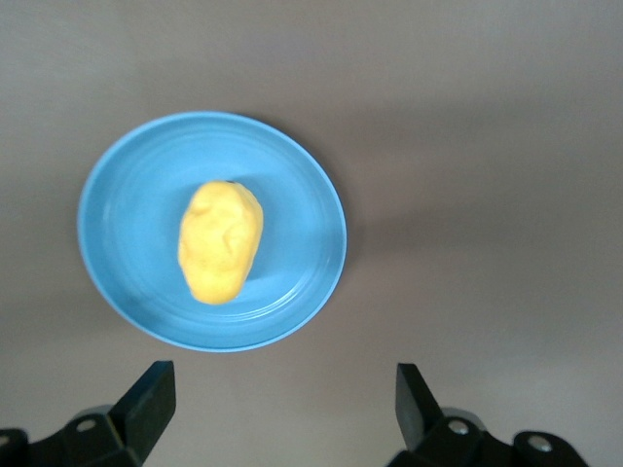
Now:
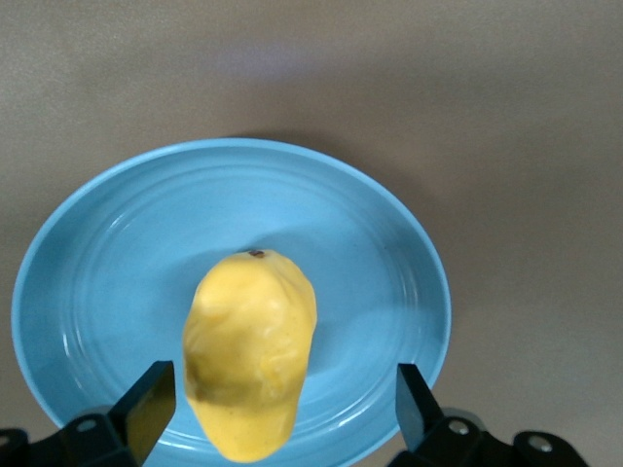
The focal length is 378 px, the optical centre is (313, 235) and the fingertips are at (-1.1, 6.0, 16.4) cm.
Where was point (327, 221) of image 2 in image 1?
[276, 172]
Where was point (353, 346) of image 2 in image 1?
[286, 265]
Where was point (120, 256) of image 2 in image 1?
[146, 180]
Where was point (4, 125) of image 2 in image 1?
[88, 90]
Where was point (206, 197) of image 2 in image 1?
[203, 149]
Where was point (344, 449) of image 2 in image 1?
[268, 334]
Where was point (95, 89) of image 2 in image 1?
[146, 75]
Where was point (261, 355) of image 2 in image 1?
[225, 234]
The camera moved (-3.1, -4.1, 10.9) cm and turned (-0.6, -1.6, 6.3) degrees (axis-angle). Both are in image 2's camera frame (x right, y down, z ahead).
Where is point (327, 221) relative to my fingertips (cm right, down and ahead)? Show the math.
Same point in image 1: (276, 172)
Lens distortion: small
Without the rotation = (276, 172) rotated by (0.6, 1.6, -6.3) degrees = (280, 172)
Shift in y = 172 - 221 = -49 px
Pixels from centre = 172 - 235 = -63 px
Depth = (focal length × move down - pixels from centre × move ahead) / shift = (378 × (-4.1) - (-63) × 10.9) / (-49) = (-1549.8 - (-686.7)) / (-49) = -863.1 / (-49) = 17.6 cm
Right of the camera = (x - centre x) × depth / focal length = (327 - 313) × 17.6 / 378 = 0.7 cm
Down from the camera = (y - centre y) × depth / focal length = (221 - 235) × 17.6 / 378 = -0.7 cm
From the fingertips = (right, down, depth) - fingertips = (0.7, -0.7, 17.6) - (-1.1, 6.0, 16.4) = (1.8, -6.7, 1.2) cm
Between the fingers? no
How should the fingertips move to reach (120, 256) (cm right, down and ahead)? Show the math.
Same point in image 1: (146, 180)
Lens distortion: small
Without the rotation = (146, 180) rotated by (0.6, 1.6, -6.3) degrees = (153, 195)
Shift in y = 195 - 256 = -61 px
Pixels from centre = 195 - 235 = -40 px
Depth = (focal length × move down - pixels from centre × move ahead) / shift = (378 × (-4.1) - (-40) × 10.9) / (-61) = (-1549.8 - (-436)) / (-61) = -1113.8 / (-61) = 18.3 cm
Right of the camera = (x - centre x) × depth / focal length = (120 - 313) × 18.3 / 378 = -9.3 cm
Down from the camera = (y - centre y) × depth / focal length = (256 - 235) × 18.3 / 378 = 1.0 cm
From the fingertips = (right, down, depth) - fingertips = (-9.3, 1.0, 18.3) - (-1.1, 6.0, 16.4) = (-8.2, -5.0, 1.9) cm
Between the fingers? no
